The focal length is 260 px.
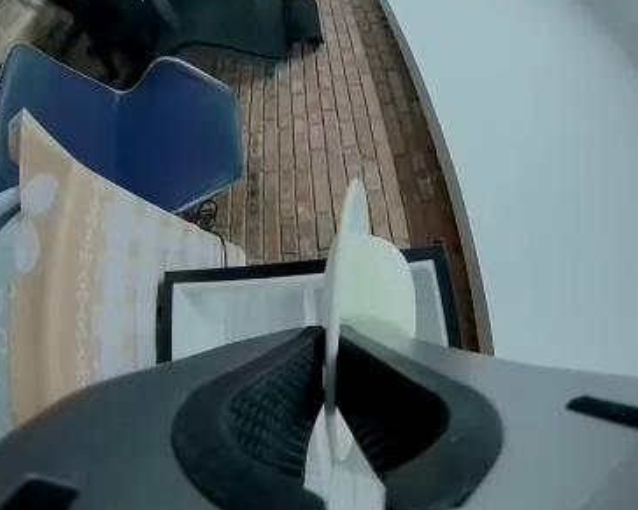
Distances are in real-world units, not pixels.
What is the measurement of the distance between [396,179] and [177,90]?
74.5 cm

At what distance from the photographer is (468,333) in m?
0.721

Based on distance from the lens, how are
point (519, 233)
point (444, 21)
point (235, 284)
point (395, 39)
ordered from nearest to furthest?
point (235, 284), point (519, 233), point (444, 21), point (395, 39)

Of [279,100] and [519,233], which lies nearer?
[519,233]

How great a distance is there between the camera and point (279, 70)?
3.241ft

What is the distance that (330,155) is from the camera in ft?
2.916

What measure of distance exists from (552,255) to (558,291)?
4.07 inches

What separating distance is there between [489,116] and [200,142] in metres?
0.901

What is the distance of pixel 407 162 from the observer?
84.2cm

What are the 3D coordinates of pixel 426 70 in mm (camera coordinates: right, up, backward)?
(379, 629, -735)

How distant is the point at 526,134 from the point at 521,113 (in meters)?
0.088

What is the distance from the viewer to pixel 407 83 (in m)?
0.892

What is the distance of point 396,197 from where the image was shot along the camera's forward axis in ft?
2.723

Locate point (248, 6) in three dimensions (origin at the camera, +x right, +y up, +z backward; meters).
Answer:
(-0.331, 1.074, -0.828)

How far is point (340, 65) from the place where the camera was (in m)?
0.951

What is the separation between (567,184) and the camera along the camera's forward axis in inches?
24.12

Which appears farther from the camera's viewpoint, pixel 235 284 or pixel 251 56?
pixel 251 56
